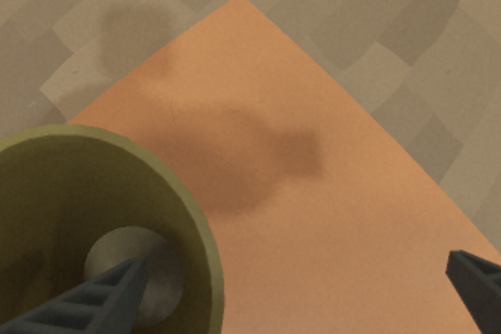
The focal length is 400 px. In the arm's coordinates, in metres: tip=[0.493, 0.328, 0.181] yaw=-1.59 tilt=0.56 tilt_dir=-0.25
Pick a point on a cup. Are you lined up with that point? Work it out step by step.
Cup: pixel (69, 233)
Spot straight below the gripper: (253, 270)
Offset right in the picture ~ -0.087 m
Offset up in the picture ~ 0.012 m
Picture right, in the arm's axes = (cos(yaw), sin(yaw)) = (cos(-1.59), sin(-1.59)) = (-0.019, -1.000)
Picture up, in the arm's axes = (-sin(yaw), cos(yaw)) = (1.000, -0.019)
Move = offset right * picture right + offset up * picture up = -0.087 * (-0.019, -1.000) + 0.012 * (1.000, -0.019) = (0.014, 0.087) m
Goal = tip + move = (0.493, 0.328) + (0.014, 0.087) = (0.507, 0.415) m
Distance to move = sqrt(0.014**2 + 0.087**2) = 0.088 m
Lined up (within 0.02 m)? 0.088 >= 0.02, so no
